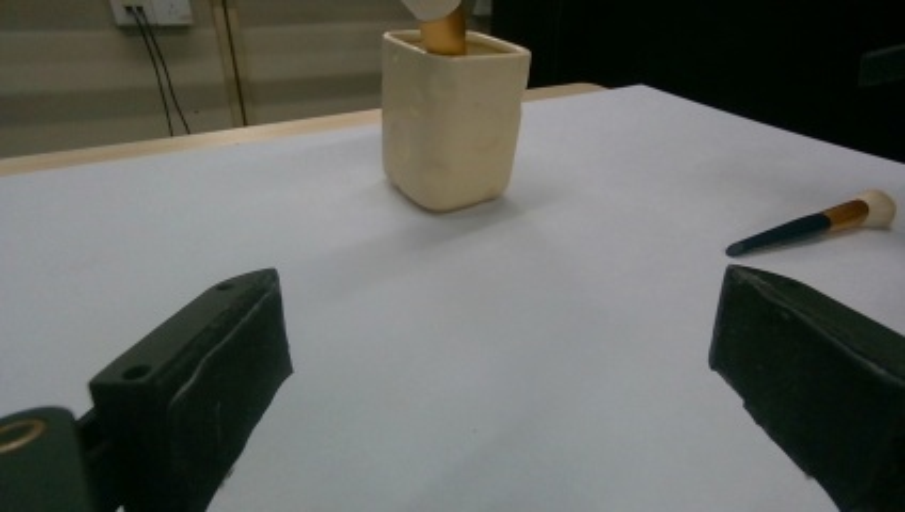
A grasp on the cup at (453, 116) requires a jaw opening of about 0.096 m.
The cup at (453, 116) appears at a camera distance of 0.289 m.
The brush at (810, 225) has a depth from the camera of 0.344 m.
